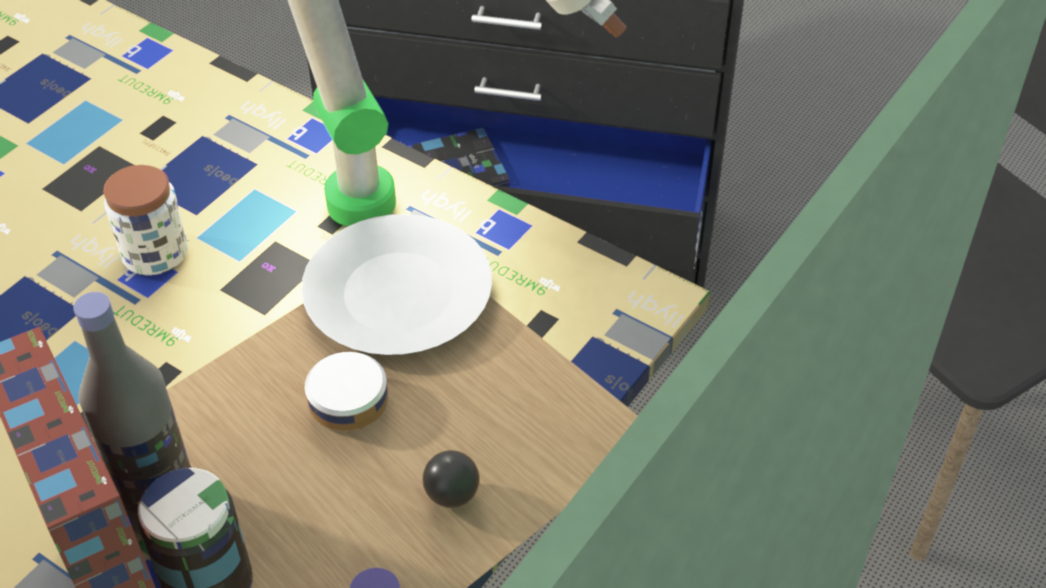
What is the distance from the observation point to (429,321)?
1.56 m

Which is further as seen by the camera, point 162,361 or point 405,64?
point 405,64

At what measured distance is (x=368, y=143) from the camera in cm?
158.3

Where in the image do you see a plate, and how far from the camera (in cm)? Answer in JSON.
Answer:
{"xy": [396, 284], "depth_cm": 160.2}

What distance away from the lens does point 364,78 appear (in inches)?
99.59

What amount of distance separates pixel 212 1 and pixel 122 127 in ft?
6.02

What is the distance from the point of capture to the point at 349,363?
4.869 feet

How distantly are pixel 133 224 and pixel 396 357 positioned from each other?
1.071 ft

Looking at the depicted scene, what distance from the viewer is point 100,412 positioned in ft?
4.08

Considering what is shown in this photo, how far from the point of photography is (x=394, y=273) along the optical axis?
161.4cm

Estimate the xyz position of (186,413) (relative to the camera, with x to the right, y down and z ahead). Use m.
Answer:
(-0.355, 0.126, 1.485)

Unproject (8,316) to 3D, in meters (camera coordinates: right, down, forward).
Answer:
(-0.577, 0.025, 1.578)

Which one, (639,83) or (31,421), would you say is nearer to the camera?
(31,421)

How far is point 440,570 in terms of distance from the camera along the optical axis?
53.40 inches

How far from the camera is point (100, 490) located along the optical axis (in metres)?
1.06

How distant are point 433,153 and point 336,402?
1.25m

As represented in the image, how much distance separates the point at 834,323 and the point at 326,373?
2.181ft

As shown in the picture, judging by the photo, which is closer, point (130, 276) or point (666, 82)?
point (130, 276)
